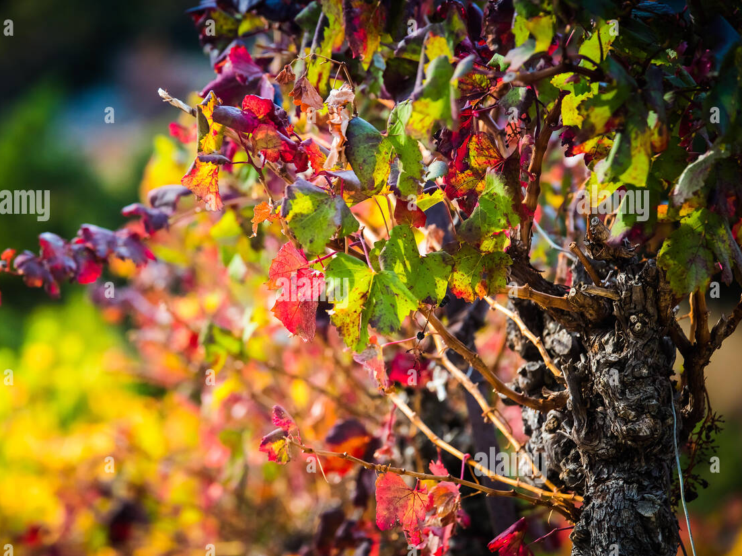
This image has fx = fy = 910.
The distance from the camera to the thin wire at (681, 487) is 945 mm.
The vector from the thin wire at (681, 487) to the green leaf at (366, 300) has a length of 393 mm.
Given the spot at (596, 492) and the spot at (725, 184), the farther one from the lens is the spot at (596, 492).
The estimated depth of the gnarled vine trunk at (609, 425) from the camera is 974 mm.
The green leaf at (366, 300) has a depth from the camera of 866 mm.
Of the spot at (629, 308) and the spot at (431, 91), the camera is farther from the spot at (629, 308).
